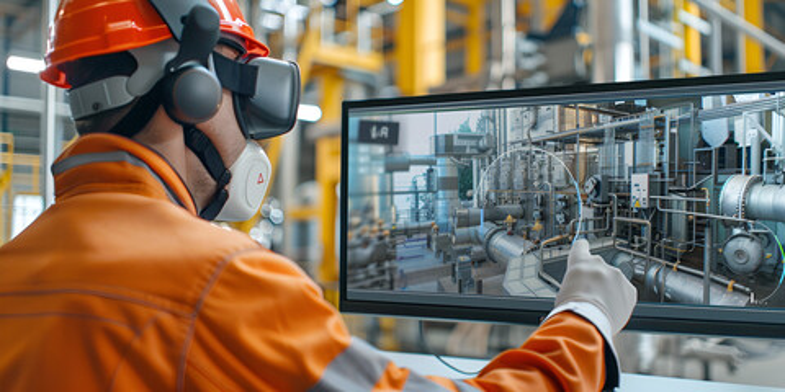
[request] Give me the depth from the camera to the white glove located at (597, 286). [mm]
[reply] 920
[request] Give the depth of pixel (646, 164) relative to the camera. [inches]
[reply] 41.8
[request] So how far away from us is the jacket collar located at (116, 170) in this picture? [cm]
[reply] 78.8
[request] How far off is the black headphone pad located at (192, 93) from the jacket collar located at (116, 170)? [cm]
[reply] 12.9
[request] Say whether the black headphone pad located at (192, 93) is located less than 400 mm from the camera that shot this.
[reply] no
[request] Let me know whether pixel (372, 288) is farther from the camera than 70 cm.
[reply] yes
